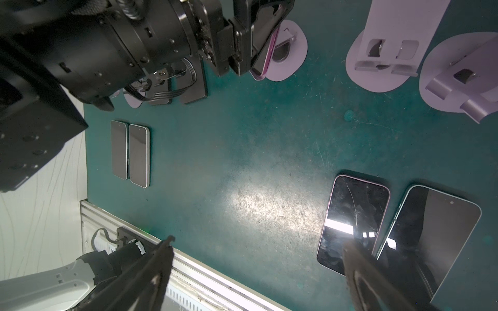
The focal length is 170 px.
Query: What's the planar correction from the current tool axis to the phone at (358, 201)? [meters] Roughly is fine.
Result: Right: 0.15 meters, down: 0.09 meters
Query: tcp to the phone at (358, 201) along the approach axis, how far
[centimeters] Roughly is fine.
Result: 13 centimeters
